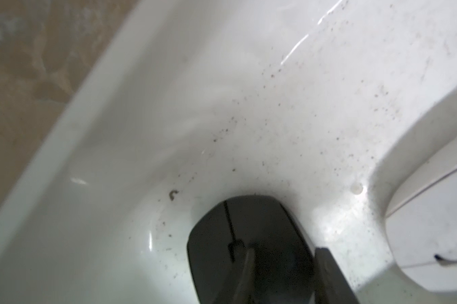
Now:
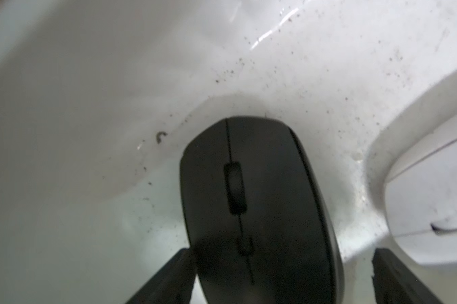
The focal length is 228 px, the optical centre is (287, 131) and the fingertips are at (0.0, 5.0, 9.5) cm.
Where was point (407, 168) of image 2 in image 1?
[404, 204]
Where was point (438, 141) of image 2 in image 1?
[431, 176]
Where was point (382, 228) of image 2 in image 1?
[391, 256]
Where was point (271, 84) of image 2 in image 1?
[264, 135]
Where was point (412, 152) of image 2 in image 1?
[408, 185]
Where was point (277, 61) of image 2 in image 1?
[267, 114]
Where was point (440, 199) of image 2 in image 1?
[440, 233]
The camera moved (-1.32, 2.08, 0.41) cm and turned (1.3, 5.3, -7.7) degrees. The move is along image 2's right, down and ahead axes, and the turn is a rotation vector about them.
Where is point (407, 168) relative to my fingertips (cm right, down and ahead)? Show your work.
In image 1: (404, 204)
Lens distortion: small
Without the rotation = (404, 204) rotated by (-1.3, -5.3, 7.7) degrees = (369, 220)
Disparity in y = 220 - 168 = 52 px
Pixels from centre = 220 - 131 = 89 px
Depth = (focal length · move down - pixels from centre · move ahead) / disparity = (228 · 2.08 - 89 · 0.41) / 52 = (474.24 - 36.49) / 52 = 437.75 / 52 = 8.4 cm
Right of the camera = (x - centre x) · depth / focal length = (407 - 287) · 8.4 / 228 = 4.4 cm
Down from the camera = (y - centre y) · depth / focal length = (168 - 131) · 8.4 / 228 = 1.4 cm
From the fingertips = (right, down, depth) - fingertips = (4.4, 1.4, 8.4) - (0.0, 5.0, 9.5) = (4.4, -3.6, -1.1) cm
Is that point where the fingertips would close? no
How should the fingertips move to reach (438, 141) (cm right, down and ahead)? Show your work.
In image 1: (431, 176)
Lens distortion: small
Without the rotation = (431, 176) rotated by (-1.3, -5.3, 7.7) degrees = (397, 196)
Disparity in y = 196 - 141 = 55 px
Pixels from centre = 196 - 131 = 65 px
Depth = (focal length · move down - pixels from centre · move ahead) / disparity = (228 · 2.08 - 65 · 0.41) / 55 = (474.24 - 26.65) / 55 = 447.59 / 55 = 8.1 cm
Right of the camera = (x - centre x) · depth / focal length = (438 - 287) · 8.1 / 228 = 5.4 cm
Down from the camera = (y - centre y) · depth / focal length = (141 - 131) · 8.1 / 228 = 0.4 cm
From the fingertips = (right, down, depth) - fingertips = (5.4, 0.4, 8.1) - (0.0, 5.0, 9.5) = (5.4, -4.6, -1.4) cm
Is that point where the fingertips would close? no
